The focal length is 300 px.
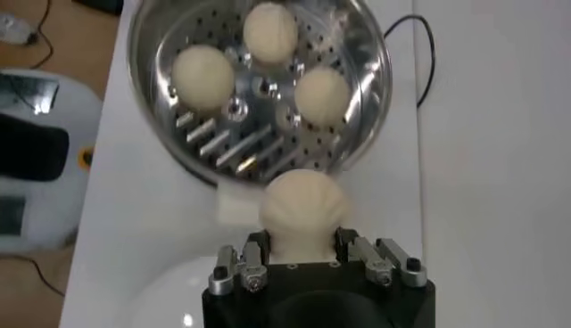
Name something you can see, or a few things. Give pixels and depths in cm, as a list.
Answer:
- plate (169, 299): 44.3 cm

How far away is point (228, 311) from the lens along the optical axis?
129mm

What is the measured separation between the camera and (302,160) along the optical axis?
1.261 ft

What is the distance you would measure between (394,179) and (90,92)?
1.04 meters

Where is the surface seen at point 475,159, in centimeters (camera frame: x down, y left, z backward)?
(-1.5, -38.4, -60.3)

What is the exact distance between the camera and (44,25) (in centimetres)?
123.0

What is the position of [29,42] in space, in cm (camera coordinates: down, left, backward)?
(-51.2, 105.9, -120.3)

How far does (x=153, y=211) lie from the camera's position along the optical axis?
47.8 centimetres

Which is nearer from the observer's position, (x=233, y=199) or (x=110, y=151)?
(x=233, y=199)

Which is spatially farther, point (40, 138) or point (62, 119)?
point (62, 119)

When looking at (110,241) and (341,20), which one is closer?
(341,20)

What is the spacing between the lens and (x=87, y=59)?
4.059 feet

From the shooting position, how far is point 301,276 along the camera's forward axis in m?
0.15

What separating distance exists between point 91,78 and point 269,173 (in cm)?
122.8

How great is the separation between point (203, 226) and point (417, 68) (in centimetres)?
52.3

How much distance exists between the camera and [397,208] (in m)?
0.56

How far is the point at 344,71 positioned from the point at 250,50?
132 mm

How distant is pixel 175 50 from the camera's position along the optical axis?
0.38 meters
